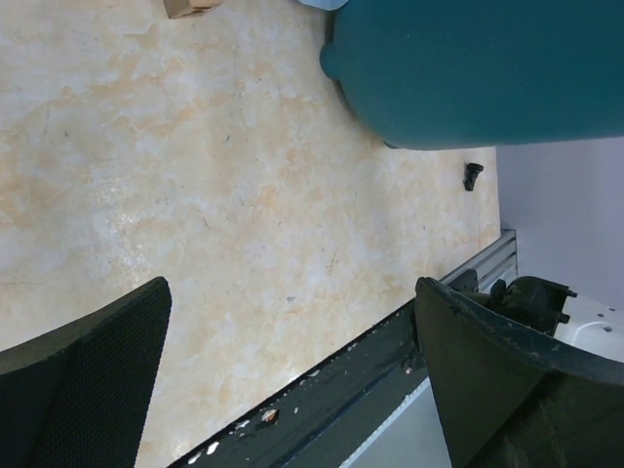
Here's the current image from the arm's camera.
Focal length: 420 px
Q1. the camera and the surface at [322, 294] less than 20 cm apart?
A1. no

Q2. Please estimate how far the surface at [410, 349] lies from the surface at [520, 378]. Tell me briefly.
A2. Taking depth into account, the surface at [410, 349] and the surface at [520, 378] are 49.9 cm apart.

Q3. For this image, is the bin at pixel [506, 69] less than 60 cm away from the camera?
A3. yes

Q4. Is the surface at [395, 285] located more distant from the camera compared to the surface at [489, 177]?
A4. no

